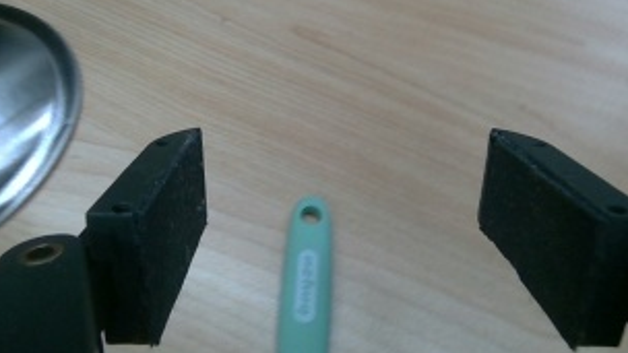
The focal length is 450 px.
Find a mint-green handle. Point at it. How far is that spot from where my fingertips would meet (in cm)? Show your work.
Where the fingertips would meet: at (340, 164), depth ~ 11.2 cm
Mint-green handle: at (306, 279), depth ~ 15.4 cm
Forward = object depth - fingertip depth = 15.4 - 11.2 = 4.2 cm
Right of the fingertips ~ -0.8 cm
Down from the fingertips ~ 4.3 cm
Distance = sqrt(forward**2 + right**2 + down**2) = sqrt(4.2**2 + (-0.8)**2 + 4.3**2) = 6.1 cm
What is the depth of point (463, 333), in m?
0.155
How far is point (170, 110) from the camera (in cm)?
20.1
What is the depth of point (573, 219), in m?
0.073
